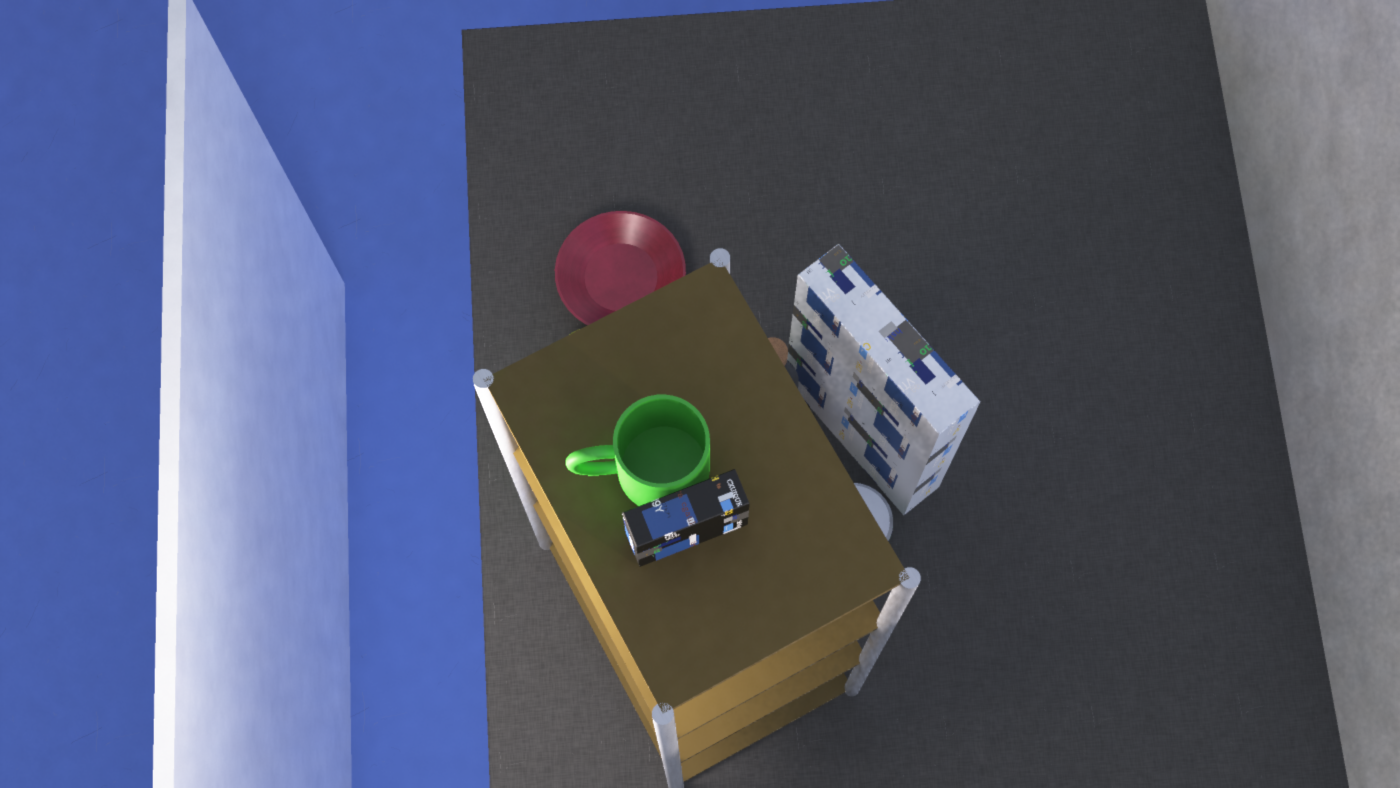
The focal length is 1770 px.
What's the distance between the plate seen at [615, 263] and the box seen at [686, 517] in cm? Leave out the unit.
78
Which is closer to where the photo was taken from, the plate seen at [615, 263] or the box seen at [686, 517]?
box
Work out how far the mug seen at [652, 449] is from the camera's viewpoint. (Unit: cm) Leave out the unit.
135
